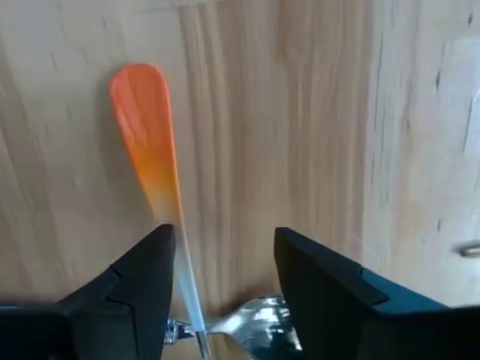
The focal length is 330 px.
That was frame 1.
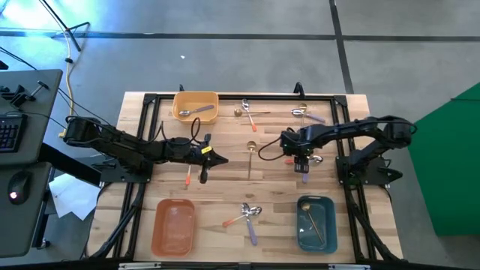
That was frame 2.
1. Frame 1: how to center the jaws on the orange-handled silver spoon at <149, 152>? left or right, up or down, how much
2.7 centimeters left, then 2.8 centimeters up
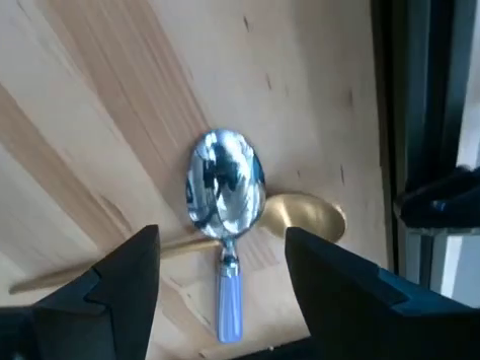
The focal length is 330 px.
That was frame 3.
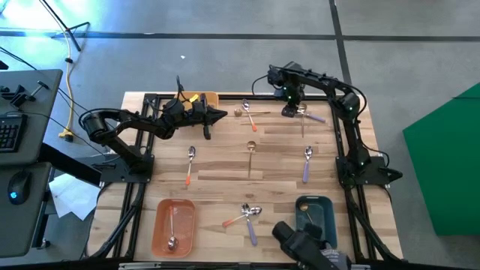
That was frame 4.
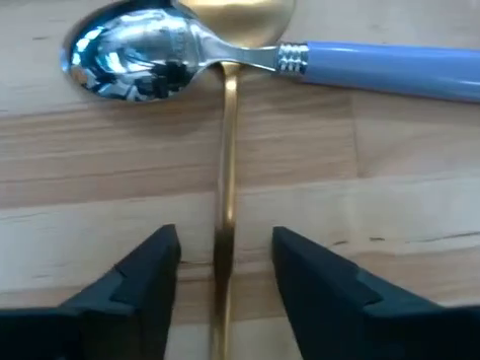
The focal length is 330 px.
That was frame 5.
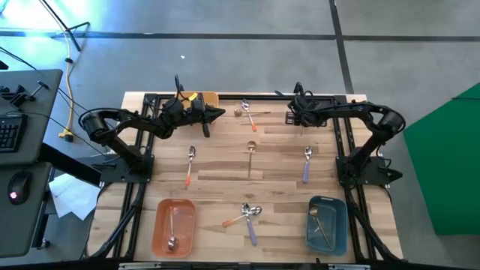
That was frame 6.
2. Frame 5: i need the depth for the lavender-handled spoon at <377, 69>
9.9 centimeters
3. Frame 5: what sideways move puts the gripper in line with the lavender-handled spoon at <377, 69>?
4.3 centimeters right
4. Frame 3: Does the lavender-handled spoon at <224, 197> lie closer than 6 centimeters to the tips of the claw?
yes
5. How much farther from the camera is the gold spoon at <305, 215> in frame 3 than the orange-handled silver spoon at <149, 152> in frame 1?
5.1 centimeters
